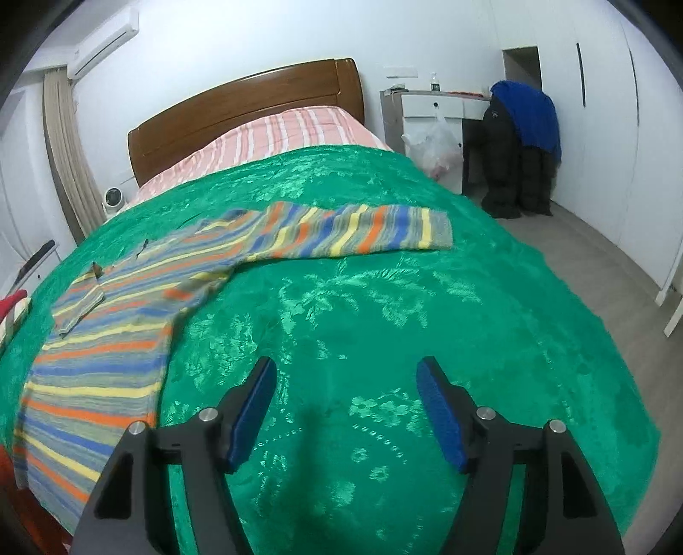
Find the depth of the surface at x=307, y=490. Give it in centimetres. 9.9 cm from the camera.
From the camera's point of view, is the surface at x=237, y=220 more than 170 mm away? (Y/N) Y
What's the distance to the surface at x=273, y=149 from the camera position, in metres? I'd estimate 1.203 m.
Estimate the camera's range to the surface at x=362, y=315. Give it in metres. The surface at x=362, y=315 sits about 0.192 m away.
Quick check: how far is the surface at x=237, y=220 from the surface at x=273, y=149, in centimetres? My estimate is 103.5 cm.
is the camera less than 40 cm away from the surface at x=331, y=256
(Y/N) Y
